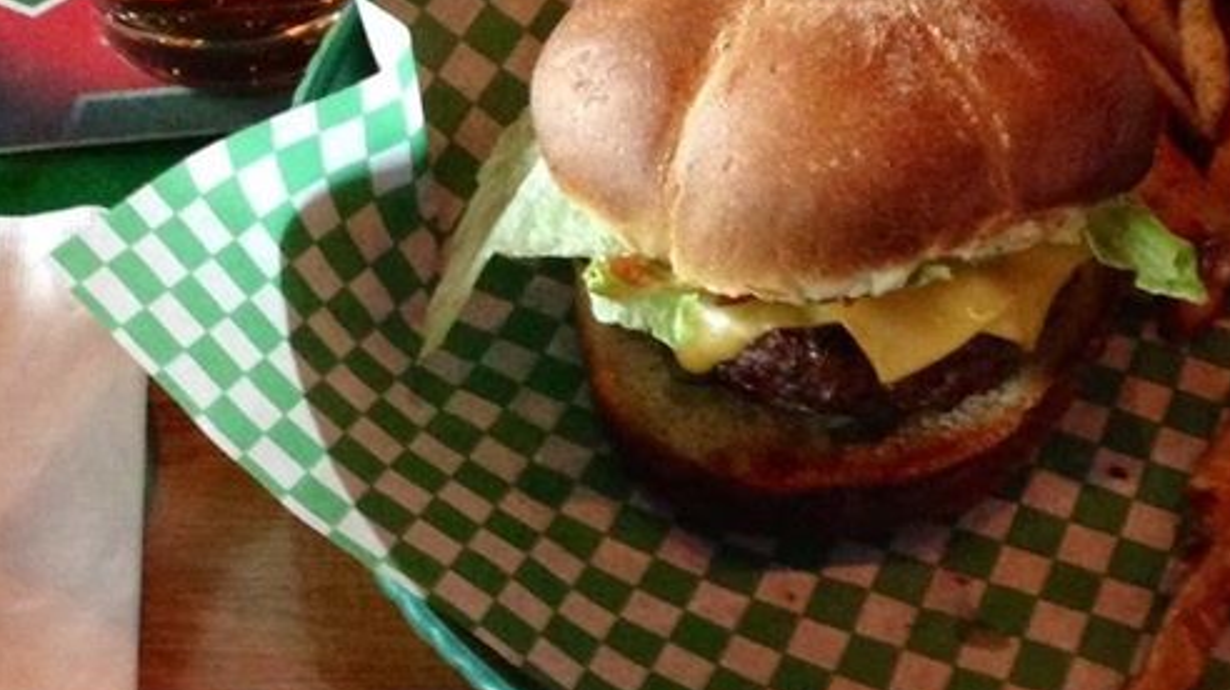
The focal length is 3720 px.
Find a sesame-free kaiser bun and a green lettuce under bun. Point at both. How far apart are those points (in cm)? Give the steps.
Sesame-free kaiser bun: pixel (838, 198), depth: about 58.3 cm
Green lettuce under bun: pixel (688, 311), depth: about 60.3 cm
Offset in the image plane: about 3.0 cm
Depth offset = 60.3 - 58.3 = 2.0 cm
Total distance = sqrt(offset in the image plane^2 + depth offset^2) = sqrt(3.0^2 + 2.0^2) = 3.6 cm
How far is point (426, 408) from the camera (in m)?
0.621
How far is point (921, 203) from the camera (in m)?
0.584
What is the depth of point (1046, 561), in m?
0.623
